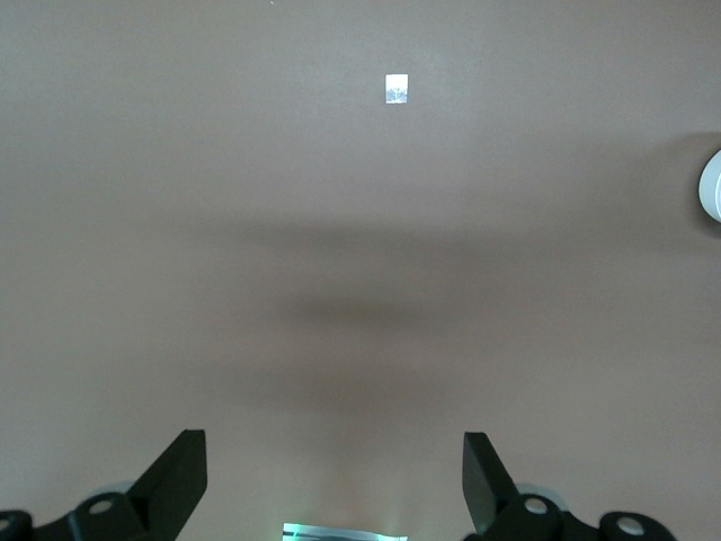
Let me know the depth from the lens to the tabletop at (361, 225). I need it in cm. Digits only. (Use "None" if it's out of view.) 53.9
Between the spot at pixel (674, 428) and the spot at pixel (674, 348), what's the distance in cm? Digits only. 12.3
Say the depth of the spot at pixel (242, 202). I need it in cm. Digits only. 53.4
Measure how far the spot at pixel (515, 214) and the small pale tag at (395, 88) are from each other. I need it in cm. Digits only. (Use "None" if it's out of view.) 20.4
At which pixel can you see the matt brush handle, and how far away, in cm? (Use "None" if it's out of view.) None
